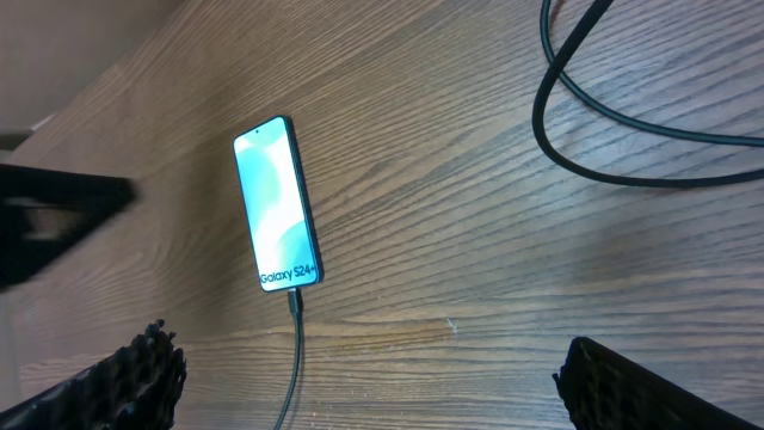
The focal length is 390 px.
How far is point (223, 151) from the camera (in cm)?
41.1
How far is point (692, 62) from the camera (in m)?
0.21
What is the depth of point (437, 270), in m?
0.30
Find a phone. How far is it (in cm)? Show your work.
Location: (282, 232)
Opposite edges: (260, 124), (293, 287)
Span in the image = √((293 − 260)² + (287 − 124)²) = 166 px
True span ≈ 15.7 cm
Depth = focal length × true span ÷ span in the image = 390 × 15.7 ÷ 166 = 36.9 cm
